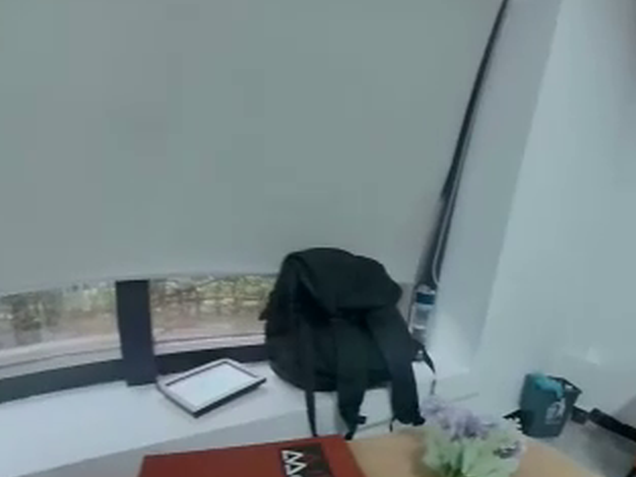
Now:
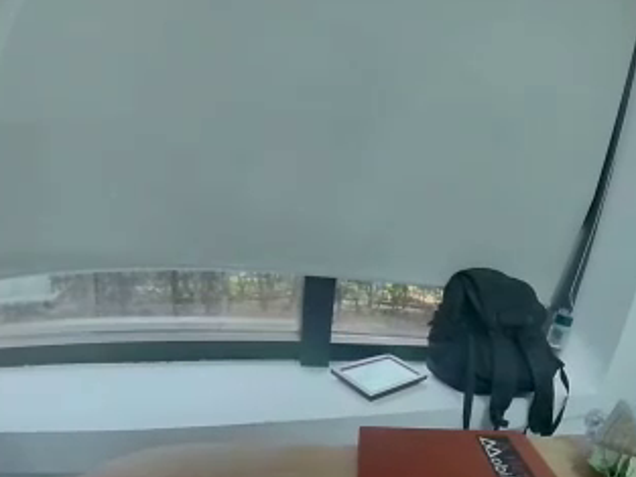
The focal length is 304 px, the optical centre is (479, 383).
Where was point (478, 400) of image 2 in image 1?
[323, 399]
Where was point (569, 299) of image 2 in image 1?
[433, 274]
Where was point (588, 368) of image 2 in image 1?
[458, 346]
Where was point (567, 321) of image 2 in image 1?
[429, 299]
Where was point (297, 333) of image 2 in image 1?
[118, 350]
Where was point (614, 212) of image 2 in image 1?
[474, 179]
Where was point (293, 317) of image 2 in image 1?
[116, 331]
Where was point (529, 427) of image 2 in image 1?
[395, 419]
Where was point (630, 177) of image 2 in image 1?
[491, 142]
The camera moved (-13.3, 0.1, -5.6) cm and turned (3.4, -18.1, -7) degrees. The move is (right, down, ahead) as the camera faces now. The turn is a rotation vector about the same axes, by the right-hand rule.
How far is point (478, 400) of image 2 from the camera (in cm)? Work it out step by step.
In image 1: (323, 399)
Lens distortion: too large to triangulate
Depth by eye ≈ 77.0 cm
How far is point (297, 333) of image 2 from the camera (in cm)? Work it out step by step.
In image 1: (118, 350)
Lens distortion: too large to triangulate
Depth by eye ≈ 71.2 cm
